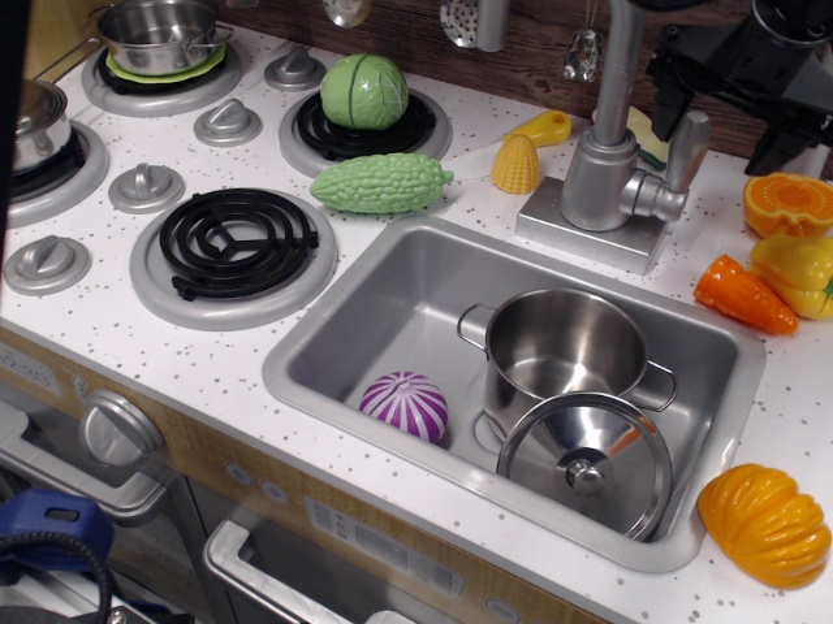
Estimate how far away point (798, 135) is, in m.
0.395
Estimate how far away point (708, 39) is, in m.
0.394
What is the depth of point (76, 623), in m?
0.257
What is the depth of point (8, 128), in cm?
12.4
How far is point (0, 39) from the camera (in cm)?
11.6
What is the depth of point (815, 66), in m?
0.387
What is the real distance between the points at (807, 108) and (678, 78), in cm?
6.4
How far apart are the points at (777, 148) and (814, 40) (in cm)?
8.0
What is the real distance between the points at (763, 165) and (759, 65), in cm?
7.2
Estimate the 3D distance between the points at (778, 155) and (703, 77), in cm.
5.8
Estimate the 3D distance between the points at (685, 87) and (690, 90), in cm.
0.5
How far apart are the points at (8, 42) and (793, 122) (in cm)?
38.0
